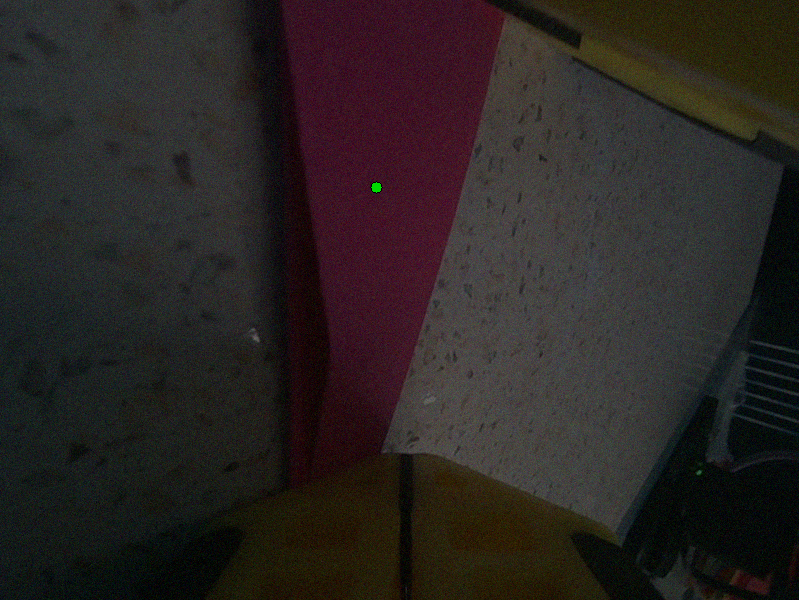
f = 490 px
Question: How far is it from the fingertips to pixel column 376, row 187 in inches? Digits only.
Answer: 2

